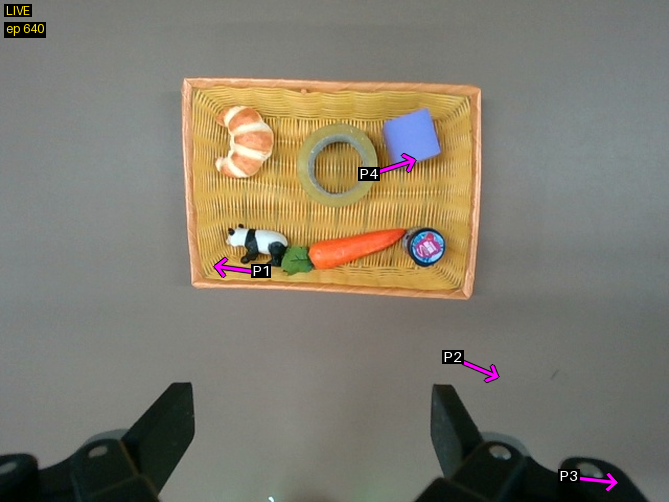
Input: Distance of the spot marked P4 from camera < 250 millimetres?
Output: No.
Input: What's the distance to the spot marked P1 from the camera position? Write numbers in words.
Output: Six hundred millimetres.
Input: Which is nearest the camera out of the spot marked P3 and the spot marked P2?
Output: The spot marked P3.
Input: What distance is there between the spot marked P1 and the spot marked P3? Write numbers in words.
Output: Five hundred sixty-four millimetres.
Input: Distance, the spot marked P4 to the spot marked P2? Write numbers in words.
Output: Three hundred sixty-nine millimetres.
